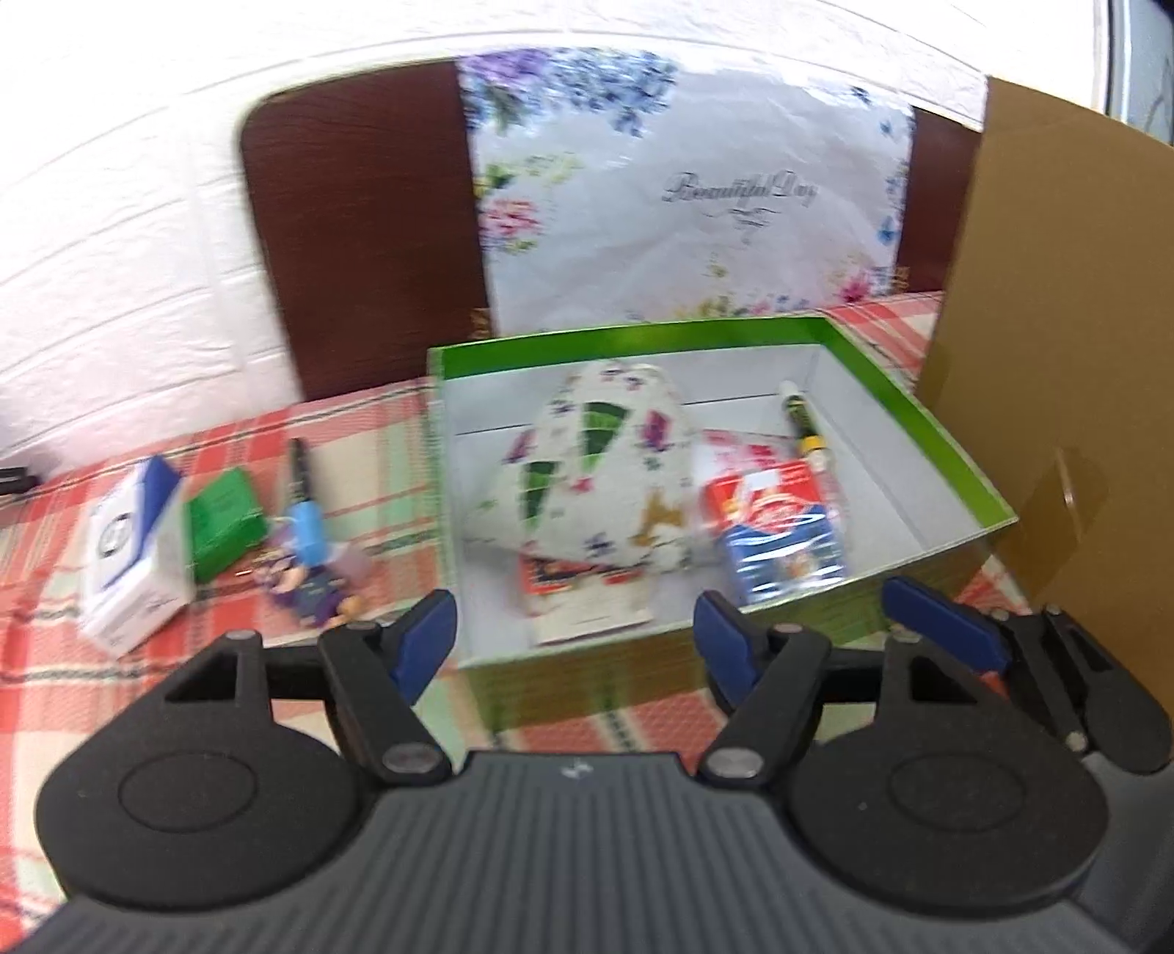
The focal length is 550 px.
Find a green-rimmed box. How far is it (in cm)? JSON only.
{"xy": [923, 508], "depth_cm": 28.3}
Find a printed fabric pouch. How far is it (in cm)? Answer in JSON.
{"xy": [593, 485], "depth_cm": 24.4}
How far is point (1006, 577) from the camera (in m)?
0.258
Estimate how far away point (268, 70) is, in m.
0.259
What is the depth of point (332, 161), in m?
0.312
